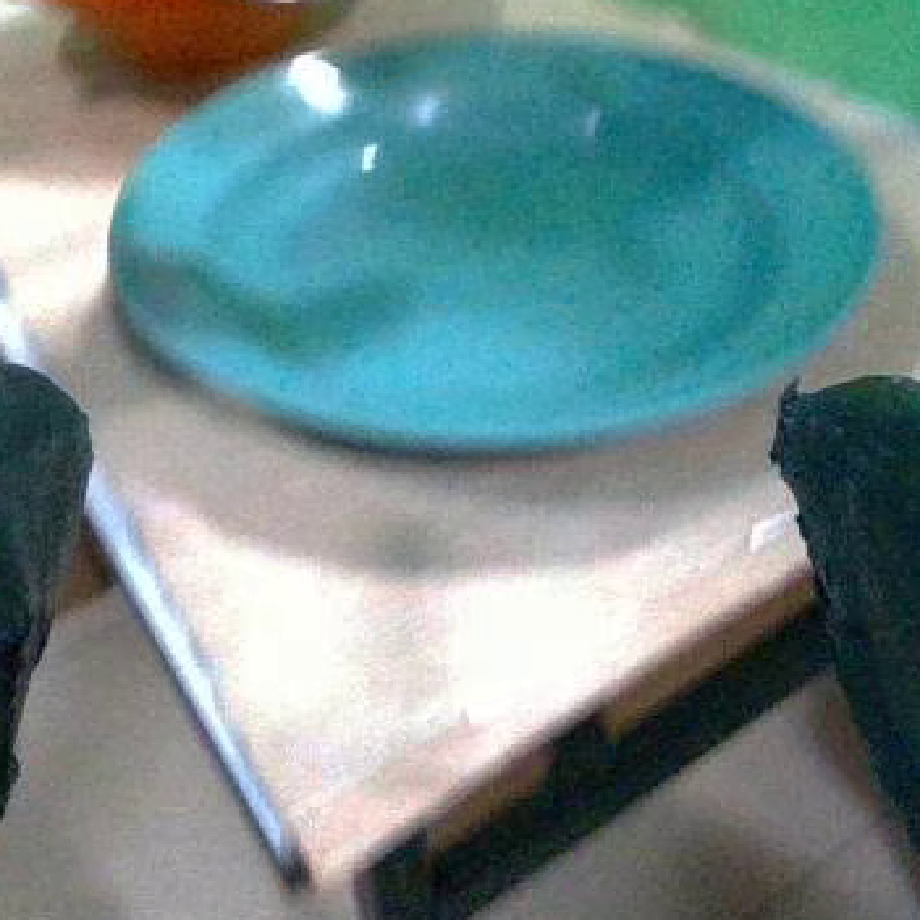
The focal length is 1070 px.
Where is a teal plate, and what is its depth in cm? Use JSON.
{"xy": [501, 242], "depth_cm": 34.4}
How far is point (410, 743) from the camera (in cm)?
22.0
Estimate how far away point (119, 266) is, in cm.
31.0
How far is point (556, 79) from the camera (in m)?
0.397
